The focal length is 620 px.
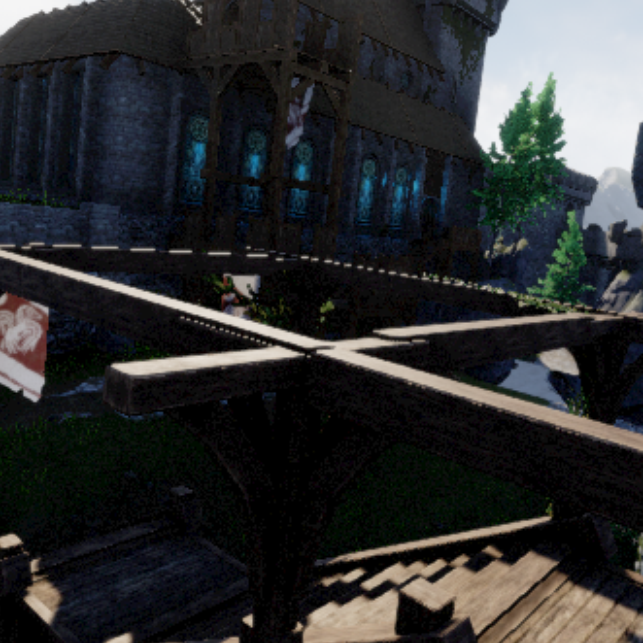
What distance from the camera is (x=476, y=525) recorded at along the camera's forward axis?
18.5m

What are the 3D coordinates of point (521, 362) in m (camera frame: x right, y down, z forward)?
(14.80, 2.89, 43.82)

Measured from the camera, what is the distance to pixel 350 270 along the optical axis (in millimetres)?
11362

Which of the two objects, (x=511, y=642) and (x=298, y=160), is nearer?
(x=511, y=642)

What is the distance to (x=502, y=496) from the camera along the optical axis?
67.1ft

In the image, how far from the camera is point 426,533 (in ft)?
58.4

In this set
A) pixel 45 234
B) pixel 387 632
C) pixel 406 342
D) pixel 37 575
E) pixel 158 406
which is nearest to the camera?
pixel 158 406

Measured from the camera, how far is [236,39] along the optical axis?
904 inches

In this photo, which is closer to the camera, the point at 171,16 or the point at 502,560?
the point at 502,560

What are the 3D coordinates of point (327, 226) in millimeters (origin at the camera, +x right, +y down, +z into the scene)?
(396, -3774, 24256)

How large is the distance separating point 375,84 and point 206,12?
1450 cm

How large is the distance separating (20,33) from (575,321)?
34.8 metres

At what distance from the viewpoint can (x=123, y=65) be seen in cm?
2492

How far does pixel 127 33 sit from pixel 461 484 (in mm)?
20687

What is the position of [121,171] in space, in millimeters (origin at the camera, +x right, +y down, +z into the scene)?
(-7516, -5949, 25652)

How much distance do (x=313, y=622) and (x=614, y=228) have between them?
53.8 meters

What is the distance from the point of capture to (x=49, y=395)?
19.7m

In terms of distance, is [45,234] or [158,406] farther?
[45,234]

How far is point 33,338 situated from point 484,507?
1466cm

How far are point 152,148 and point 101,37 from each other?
4699 mm

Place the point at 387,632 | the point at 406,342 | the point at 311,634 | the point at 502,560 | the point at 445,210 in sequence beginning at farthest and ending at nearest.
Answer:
1. the point at 445,210
2. the point at 502,560
3. the point at 311,634
4. the point at 387,632
5. the point at 406,342

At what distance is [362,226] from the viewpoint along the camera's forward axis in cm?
3544

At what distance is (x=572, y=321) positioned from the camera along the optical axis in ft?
22.4
